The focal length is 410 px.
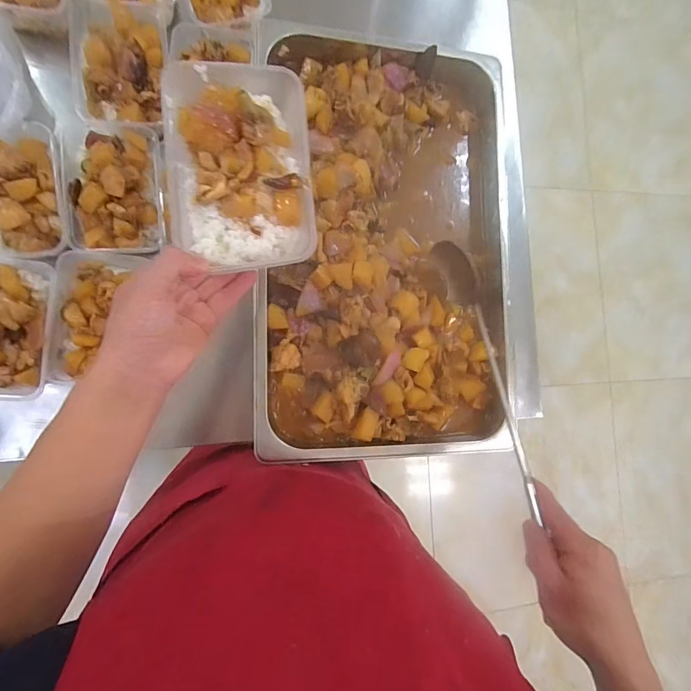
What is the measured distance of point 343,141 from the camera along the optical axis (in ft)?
1.678

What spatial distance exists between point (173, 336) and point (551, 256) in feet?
5.448

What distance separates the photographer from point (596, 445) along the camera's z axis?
1512mm

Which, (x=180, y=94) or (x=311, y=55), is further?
(x=311, y=55)

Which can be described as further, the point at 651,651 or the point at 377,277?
the point at 651,651

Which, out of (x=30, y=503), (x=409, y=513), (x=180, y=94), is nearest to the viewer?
(x=30, y=503)

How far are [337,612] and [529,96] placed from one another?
210.3 cm

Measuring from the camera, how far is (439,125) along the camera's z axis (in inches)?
22.53

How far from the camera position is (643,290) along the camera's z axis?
5.434ft

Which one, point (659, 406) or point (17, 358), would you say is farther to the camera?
point (659, 406)

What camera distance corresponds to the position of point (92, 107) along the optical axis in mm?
558

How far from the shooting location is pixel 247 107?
32.8 cm

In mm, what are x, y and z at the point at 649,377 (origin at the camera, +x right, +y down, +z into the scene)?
(1198, 131, 1561)

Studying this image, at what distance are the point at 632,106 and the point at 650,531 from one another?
180.7cm

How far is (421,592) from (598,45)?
2.398m

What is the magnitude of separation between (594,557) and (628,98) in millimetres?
2232

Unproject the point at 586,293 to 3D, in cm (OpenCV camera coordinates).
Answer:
(97.3, -20.8, 162.3)

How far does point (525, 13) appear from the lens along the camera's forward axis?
176.3 cm

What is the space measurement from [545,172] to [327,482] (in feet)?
5.986

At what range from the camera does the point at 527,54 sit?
69.46 inches

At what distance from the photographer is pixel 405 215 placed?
55.4 centimetres

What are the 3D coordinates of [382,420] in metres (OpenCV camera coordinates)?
(0.046, 0.094, 0.495)

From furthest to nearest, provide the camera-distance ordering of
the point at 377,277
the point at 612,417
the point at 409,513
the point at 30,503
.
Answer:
1. the point at 612,417
2. the point at 409,513
3. the point at 377,277
4. the point at 30,503
